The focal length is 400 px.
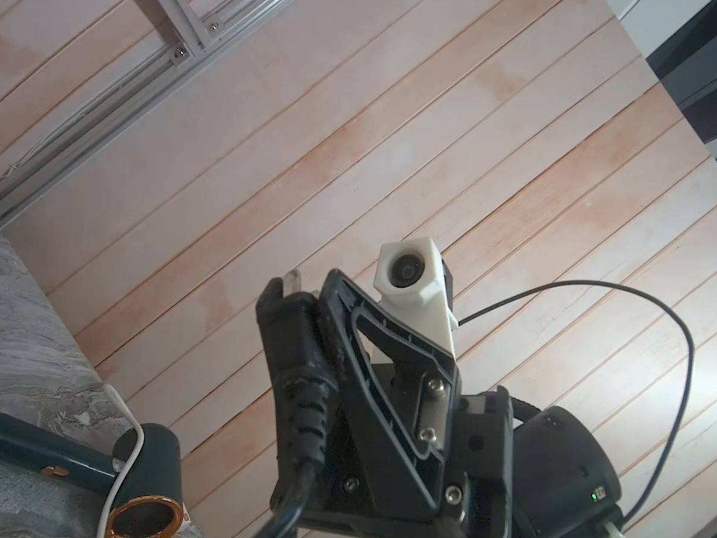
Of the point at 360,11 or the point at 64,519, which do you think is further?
the point at 360,11

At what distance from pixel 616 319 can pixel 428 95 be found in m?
0.43

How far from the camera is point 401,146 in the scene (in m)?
0.64

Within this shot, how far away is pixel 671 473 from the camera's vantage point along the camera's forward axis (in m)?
0.58

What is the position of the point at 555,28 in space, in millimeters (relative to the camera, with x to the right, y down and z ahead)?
(306, -346, 654)

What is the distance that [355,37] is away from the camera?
64.4cm

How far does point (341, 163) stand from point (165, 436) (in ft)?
1.40

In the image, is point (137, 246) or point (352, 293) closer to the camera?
point (352, 293)

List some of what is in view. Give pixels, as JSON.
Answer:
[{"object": "black two-pronged plug", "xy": [292, 338]}]

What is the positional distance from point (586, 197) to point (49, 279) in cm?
82.1

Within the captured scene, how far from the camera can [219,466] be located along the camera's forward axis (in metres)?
0.59

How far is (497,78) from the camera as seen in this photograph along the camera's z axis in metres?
0.65

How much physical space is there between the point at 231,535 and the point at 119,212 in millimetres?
484

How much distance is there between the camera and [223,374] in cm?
60.2

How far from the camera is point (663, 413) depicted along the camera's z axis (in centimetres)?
59.0

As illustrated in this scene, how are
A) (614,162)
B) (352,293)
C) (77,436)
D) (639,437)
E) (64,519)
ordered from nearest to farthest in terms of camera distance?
1. (352,293)
2. (64,519)
3. (77,436)
4. (639,437)
5. (614,162)

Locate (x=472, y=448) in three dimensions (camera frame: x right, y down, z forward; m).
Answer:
(0.044, 0.065, 0.149)

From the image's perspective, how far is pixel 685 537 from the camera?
0.56 m
